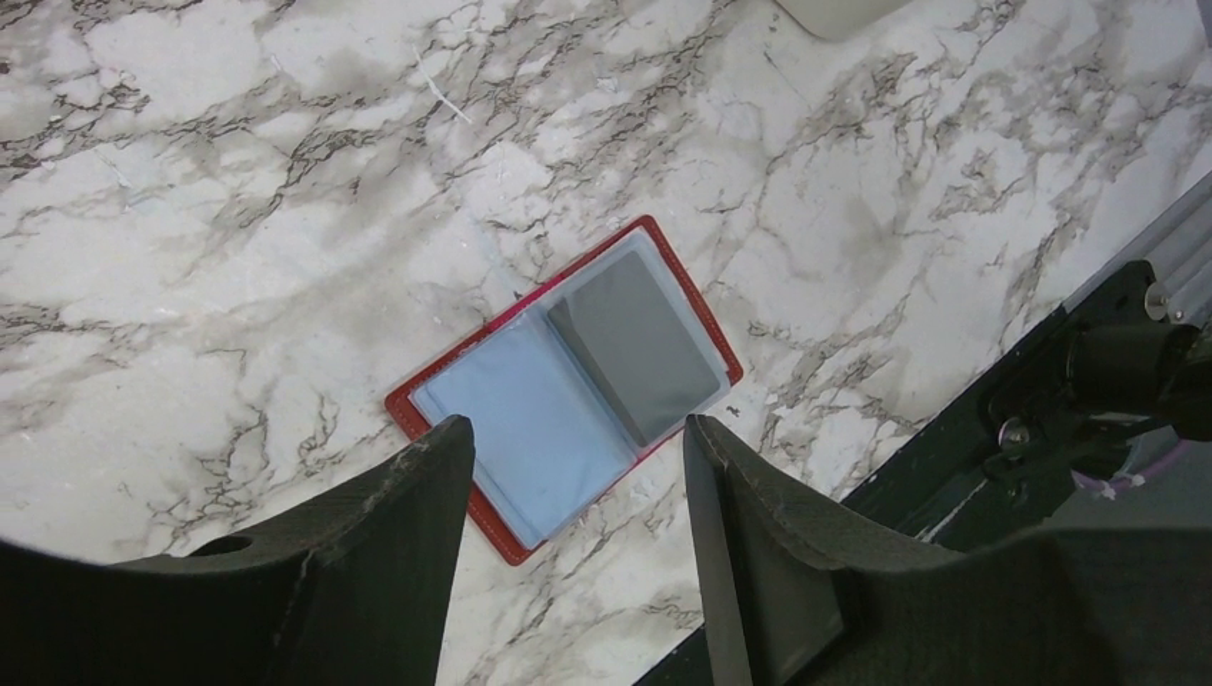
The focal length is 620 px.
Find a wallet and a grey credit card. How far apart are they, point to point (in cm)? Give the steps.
Wallet: pixel (578, 379), depth ≈ 29.9 cm
Grey credit card: pixel (616, 322), depth ≈ 30.2 cm
Gap in the image plane ≈ 3.3 cm
Depth gap = 30.2 - 29.9 = 0.3 cm
Straight-line distance = √(gap in the image plane² + depth gap²) = √(3.3² + 0.3²) = 3.3 cm
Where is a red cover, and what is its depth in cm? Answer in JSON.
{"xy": [402, 410], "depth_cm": 27.5}
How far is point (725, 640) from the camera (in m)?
0.105
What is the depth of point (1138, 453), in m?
0.480
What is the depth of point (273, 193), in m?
0.255
